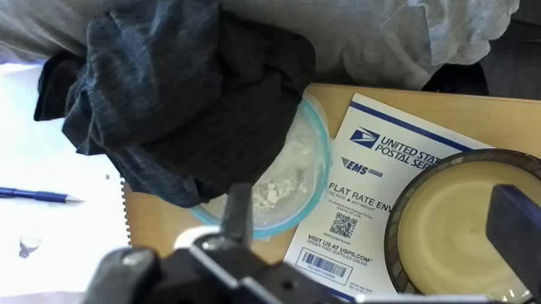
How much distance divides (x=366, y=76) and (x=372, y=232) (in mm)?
178

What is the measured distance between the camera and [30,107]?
528 millimetres

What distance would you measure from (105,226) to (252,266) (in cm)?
47.4

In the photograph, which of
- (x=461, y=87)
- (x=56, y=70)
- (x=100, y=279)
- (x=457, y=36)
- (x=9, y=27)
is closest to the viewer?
(x=100, y=279)

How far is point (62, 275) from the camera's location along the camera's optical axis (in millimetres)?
538

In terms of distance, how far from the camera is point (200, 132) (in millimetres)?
377

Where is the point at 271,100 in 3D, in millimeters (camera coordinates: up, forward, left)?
(44, 378, -2)

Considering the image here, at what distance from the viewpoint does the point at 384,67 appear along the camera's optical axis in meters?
0.46

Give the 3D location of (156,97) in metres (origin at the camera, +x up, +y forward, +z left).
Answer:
(0.041, 0.338, 0.087)

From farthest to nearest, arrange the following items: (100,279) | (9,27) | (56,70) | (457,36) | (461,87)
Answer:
1. (461,87)
2. (56,70)
3. (9,27)
4. (457,36)
5. (100,279)

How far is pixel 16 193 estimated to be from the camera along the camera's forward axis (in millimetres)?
536

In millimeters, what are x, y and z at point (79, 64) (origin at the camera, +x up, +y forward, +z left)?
(88, 451, 193)

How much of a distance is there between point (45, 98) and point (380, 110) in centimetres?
35.5

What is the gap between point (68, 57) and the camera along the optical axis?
1.498 feet

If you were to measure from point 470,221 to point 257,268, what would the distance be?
43.7cm

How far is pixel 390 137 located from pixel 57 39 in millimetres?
351

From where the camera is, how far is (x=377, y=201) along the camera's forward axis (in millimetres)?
493

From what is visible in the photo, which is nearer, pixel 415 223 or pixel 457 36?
pixel 457 36

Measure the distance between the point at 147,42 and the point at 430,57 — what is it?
0.833 feet

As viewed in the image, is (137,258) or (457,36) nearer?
(137,258)

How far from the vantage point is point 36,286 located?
54.3 cm

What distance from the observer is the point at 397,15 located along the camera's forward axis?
36.6cm

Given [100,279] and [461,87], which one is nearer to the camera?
[100,279]
